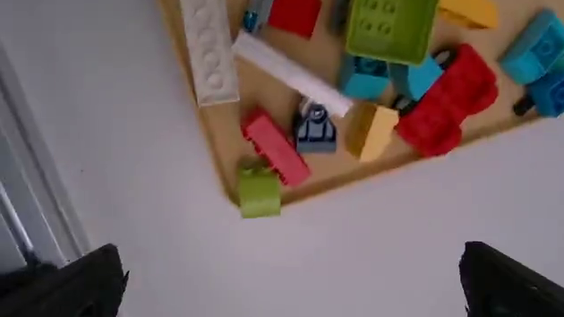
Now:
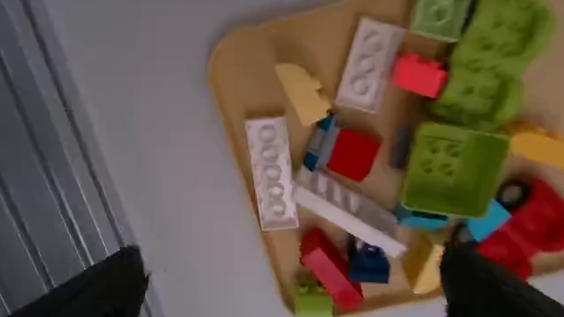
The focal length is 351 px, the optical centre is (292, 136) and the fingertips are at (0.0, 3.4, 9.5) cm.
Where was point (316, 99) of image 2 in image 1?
out of view
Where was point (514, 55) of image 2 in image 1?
out of view
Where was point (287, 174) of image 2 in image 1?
[224, 39]
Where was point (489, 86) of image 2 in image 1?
out of view
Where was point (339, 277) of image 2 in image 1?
[285, 147]
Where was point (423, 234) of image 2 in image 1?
[365, 105]
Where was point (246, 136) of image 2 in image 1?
out of view
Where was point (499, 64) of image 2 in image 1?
out of view
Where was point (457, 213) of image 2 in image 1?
[399, 59]
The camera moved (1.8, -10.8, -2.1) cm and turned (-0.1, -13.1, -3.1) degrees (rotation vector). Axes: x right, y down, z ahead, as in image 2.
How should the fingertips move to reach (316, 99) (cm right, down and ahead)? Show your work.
Same point in image 1: out of view, so can't triangulate
Depth ≈ 25.7 cm
Right of the camera = (x - centre x) * depth / focal length = (316 - 292) * 25.7 / 351 = 1.8 cm
Down from the camera = (y - centre y) * depth / focal length = (99 - 136) * 25.7 / 351 = -2.7 cm
Offset = (right, down, depth) - fingertips = (1.8, -2.7, 25.7) - (0.0, 3.4, 9.5) = (1.8, -6.1, 16.2) cm
Would closing now pinch that exact spot? no
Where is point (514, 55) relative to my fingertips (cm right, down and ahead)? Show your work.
Same point in image 1: out of view, so can't triangulate
Depth ≈ 25.1 cm
Right of the camera ≈ 16.1 cm
Down from the camera ≈ -5.8 cm
Offset = (right, down, depth) - fingertips = (16.1, -5.8, 25.1) - (0.0, 3.4, 9.5) = (16.1, -9.2, 15.6) cm
Would closing now pinch that exact spot? no
